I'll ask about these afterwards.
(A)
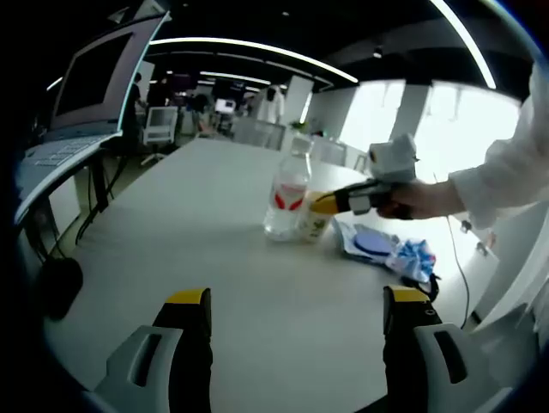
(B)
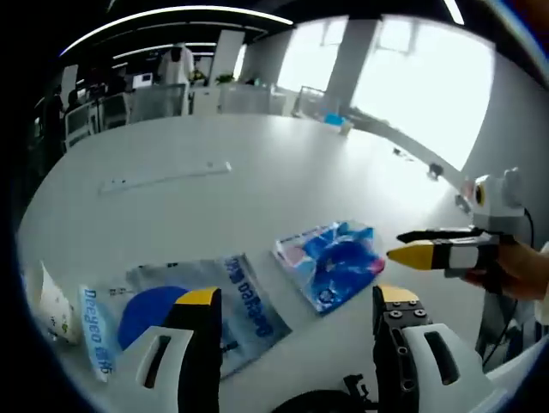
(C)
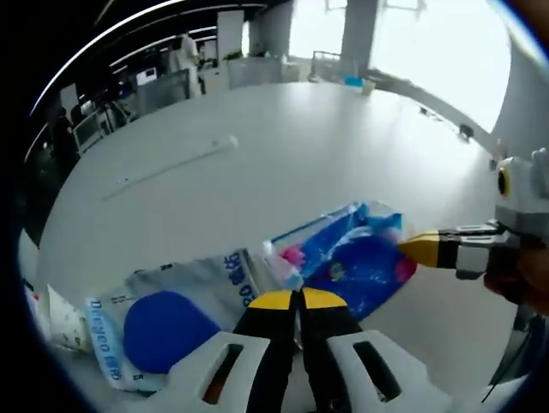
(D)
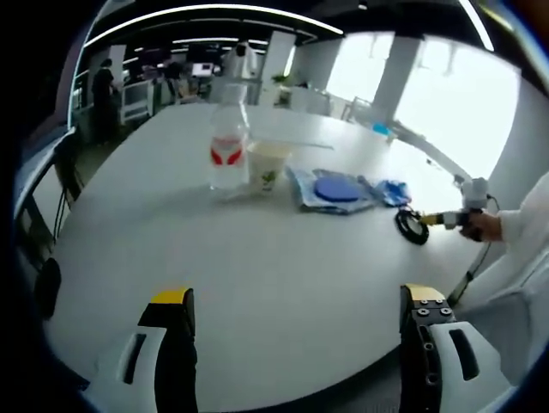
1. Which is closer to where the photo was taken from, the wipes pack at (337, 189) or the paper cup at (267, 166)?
the paper cup
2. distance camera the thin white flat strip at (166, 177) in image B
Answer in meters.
roughly 0.29 meters
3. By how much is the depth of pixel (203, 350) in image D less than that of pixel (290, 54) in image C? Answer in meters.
2.82 meters
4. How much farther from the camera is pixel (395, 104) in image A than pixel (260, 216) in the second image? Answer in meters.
2.44 meters
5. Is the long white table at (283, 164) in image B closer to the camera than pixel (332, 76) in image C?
yes
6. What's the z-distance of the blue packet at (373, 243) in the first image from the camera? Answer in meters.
roughly 0.38 meters
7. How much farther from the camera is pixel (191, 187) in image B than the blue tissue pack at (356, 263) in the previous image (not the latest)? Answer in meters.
0.13 meters
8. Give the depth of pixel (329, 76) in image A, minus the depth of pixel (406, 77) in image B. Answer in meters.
2.84 meters
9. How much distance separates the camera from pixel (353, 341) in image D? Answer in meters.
roughly 0.16 meters
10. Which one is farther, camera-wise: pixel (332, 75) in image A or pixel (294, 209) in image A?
pixel (332, 75) in image A
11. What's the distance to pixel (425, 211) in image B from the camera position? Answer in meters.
roughly 0.43 meters
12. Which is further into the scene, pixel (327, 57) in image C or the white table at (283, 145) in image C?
pixel (327, 57) in image C
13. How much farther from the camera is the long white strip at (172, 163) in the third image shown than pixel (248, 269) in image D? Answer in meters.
0.06 meters
